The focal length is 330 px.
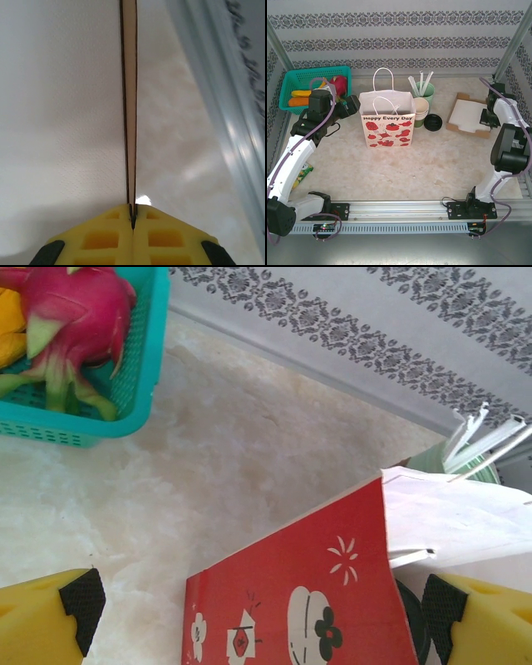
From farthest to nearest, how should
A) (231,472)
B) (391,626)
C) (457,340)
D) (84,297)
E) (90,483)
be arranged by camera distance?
(457,340) → (231,472) → (90,483) → (84,297) → (391,626)

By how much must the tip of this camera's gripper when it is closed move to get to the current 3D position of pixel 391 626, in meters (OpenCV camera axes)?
(0.046, 0.022, 0.022)

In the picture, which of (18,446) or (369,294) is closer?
(18,446)

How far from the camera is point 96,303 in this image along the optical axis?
302 millimetres

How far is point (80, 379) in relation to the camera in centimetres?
31.6

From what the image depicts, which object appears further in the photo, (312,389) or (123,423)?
(312,389)

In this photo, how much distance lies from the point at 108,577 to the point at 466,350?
631 mm

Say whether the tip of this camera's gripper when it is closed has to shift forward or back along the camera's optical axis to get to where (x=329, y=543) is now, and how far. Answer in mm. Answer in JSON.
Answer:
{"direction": "forward", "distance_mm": 59}

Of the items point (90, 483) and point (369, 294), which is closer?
point (90, 483)

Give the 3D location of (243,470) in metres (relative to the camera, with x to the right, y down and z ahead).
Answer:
(-0.022, 0.001, 0.421)

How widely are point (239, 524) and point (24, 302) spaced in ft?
0.983

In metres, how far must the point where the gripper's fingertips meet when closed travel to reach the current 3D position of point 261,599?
0.111

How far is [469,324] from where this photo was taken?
50.6 centimetres

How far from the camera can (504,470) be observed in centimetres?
80.7

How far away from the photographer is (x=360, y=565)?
133mm

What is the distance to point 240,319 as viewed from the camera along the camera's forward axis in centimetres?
51.1

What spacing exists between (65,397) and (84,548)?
145 mm

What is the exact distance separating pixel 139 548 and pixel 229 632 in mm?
148

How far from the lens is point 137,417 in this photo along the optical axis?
0.266 metres

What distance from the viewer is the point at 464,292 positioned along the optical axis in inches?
18.13

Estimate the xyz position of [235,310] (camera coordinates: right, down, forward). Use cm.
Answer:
(-3.8, -24.3, 49.8)

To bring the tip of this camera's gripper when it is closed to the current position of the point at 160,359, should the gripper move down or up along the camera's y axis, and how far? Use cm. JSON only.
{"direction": "up", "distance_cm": 13.6}

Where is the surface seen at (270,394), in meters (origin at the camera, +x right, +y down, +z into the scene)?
(0.015, -0.114, 0.500)

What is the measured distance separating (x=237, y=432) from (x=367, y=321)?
0.913 feet

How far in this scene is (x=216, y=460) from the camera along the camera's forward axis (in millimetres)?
409

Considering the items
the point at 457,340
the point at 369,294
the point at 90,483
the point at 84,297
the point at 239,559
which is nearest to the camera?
the point at 239,559

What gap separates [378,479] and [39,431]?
28.7 cm
